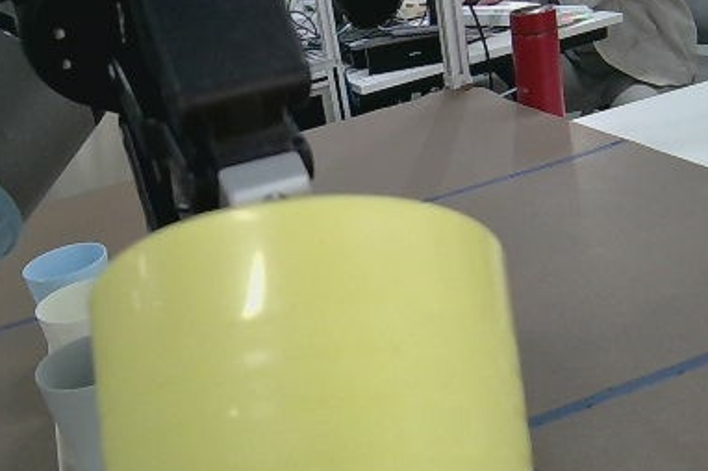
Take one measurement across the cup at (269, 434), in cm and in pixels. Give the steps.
True span ≈ 6.6 cm
Endpoints: (105, 450), (524, 410)
Span in pixels = sqrt((524 - 105)^2 + (450 - 410)^2) = 421 px
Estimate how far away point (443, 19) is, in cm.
131.2
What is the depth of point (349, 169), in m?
1.111
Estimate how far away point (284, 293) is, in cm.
11.5
